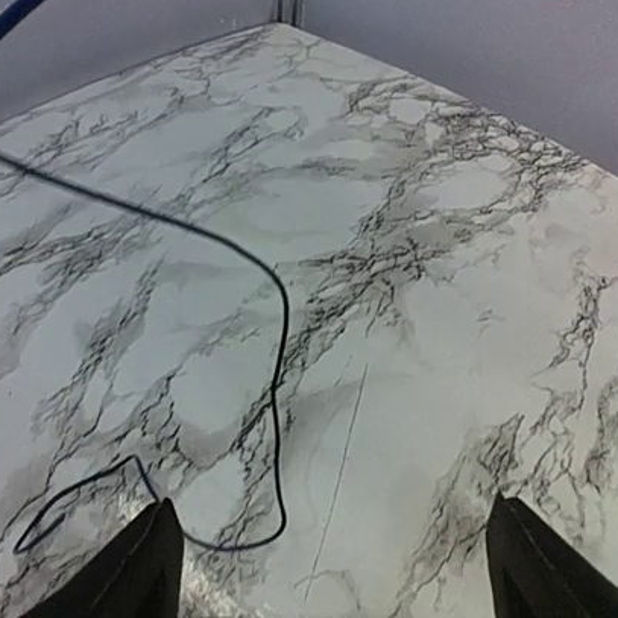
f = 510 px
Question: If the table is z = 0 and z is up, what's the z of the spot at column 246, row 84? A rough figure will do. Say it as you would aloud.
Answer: Zero centimetres

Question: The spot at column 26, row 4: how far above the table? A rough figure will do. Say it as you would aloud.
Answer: Ten centimetres

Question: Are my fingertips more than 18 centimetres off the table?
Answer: No

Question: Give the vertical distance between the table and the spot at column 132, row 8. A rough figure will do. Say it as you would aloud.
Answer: Six centimetres

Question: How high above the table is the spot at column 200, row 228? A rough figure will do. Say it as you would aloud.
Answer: Zero centimetres

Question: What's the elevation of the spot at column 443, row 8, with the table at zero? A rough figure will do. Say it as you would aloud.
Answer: Seven centimetres

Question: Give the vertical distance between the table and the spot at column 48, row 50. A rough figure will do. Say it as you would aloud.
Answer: Four centimetres

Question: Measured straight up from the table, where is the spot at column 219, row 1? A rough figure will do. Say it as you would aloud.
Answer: Four centimetres

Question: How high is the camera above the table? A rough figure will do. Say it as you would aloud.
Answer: Twenty-two centimetres

